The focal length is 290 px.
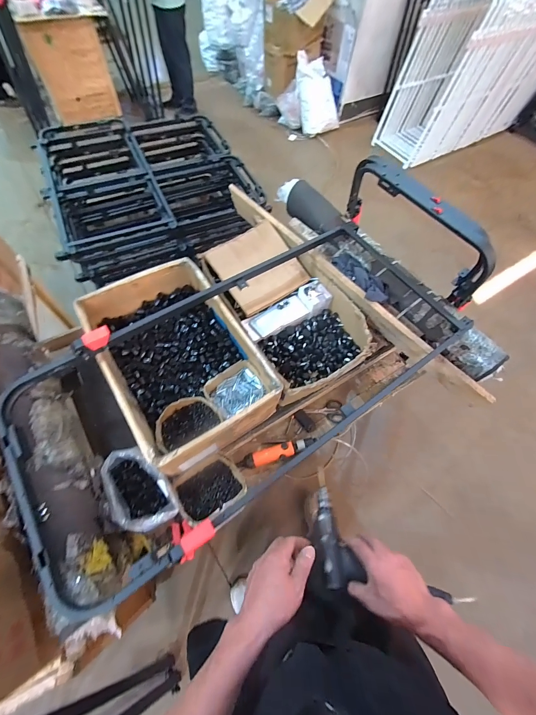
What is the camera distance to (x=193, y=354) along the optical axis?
0.892m

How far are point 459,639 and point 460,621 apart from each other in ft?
0.084

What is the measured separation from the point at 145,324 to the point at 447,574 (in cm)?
172.6

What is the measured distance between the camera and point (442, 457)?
153.4cm

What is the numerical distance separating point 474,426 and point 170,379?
154.3 centimetres

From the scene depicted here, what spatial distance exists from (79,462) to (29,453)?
92 millimetres

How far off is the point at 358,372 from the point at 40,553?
2.892ft

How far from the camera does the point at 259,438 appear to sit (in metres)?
0.851

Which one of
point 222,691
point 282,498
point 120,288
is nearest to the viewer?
point 222,691

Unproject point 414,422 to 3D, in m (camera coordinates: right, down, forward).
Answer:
(0.820, 0.363, 1.602)

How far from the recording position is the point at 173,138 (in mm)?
1913

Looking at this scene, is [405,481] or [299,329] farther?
[405,481]

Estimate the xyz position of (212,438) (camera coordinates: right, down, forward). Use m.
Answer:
(-0.126, 0.186, 0.656)

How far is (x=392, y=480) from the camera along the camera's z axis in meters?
1.539

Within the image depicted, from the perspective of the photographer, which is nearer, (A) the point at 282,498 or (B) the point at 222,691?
(B) the point at 222,691

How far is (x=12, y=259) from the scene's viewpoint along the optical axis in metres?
0.995

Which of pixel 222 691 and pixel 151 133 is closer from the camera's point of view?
pixel 222 691

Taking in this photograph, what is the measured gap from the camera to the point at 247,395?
0.826 metres

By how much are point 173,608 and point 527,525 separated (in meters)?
1.577

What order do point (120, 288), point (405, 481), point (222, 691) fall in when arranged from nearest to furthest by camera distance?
point (222, 691)
point (120, 288)
point (405, 481)

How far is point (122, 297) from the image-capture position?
851 mm

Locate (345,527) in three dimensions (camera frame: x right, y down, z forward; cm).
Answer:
(35.9, 79.1, 133.3)

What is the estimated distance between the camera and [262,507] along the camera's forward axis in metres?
1.336
